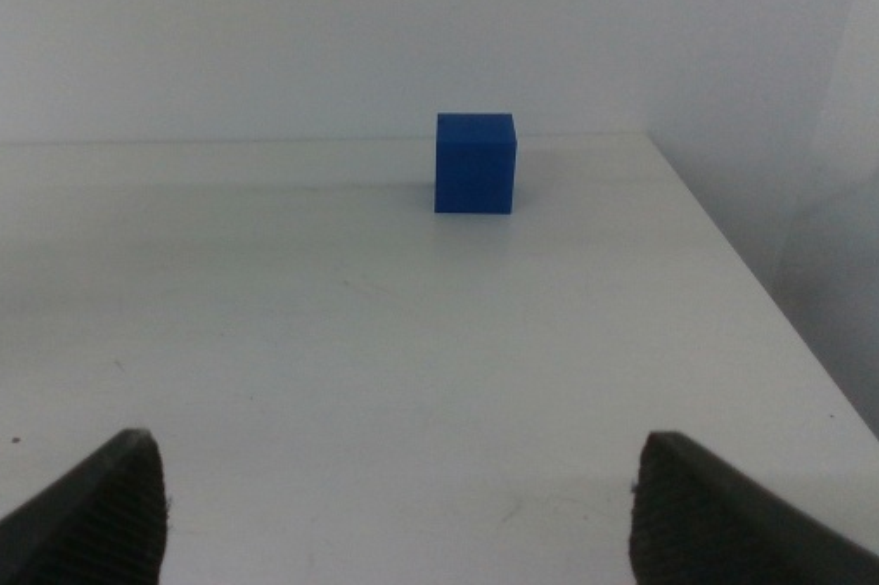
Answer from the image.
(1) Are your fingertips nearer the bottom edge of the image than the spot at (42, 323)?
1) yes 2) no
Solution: 1
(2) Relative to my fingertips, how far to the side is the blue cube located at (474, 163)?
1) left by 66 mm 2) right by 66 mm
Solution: 2
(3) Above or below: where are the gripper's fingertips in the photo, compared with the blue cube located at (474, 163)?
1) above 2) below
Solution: 2
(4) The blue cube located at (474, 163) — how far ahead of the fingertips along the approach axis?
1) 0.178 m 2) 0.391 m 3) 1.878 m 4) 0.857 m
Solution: 2
